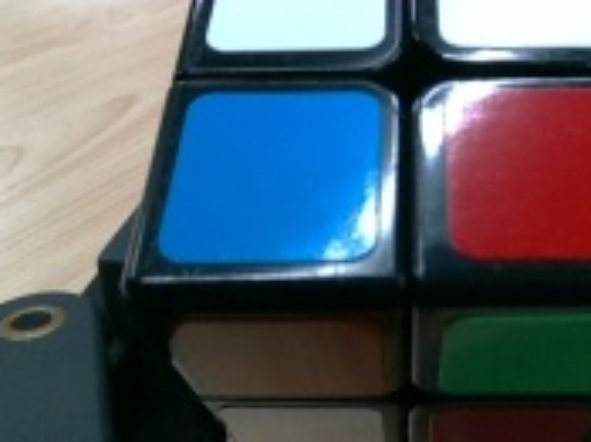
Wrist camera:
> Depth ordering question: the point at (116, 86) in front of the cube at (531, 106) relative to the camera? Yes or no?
no
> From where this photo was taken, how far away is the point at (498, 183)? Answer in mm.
Close to 62 mm.
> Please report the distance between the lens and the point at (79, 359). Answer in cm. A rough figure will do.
Depth: 7 cm.
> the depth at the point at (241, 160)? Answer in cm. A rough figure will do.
Roughly 7 cm from the viewpoint.
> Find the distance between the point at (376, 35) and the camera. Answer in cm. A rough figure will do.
Roughly 7 cm.
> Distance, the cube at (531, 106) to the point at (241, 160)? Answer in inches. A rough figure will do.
roughly 1 in
